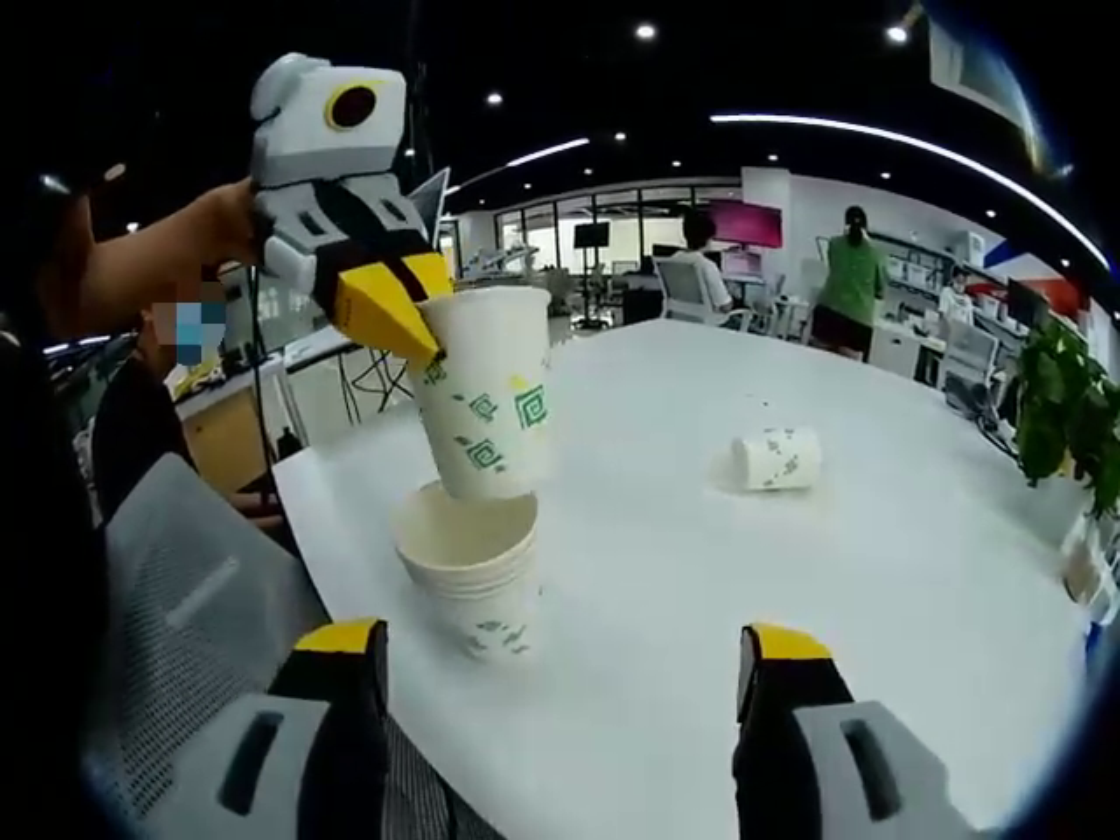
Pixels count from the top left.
Input: Can you tell whether the cup near x=487, y=394 is broader than 2 cm?
A. Yes
B. No
Output: A
Input: Measure the cup near x=487, y=394 to the long white table near x=840, y=578, straight line.
A. 29.4 cm
B. 13.9 cm
Output: A
Input: Distance of the long white table near x=840, y=578 from the lens?
A. 14.7 cm
B. 33.4 cm
C. 22.1 cm
Output: C
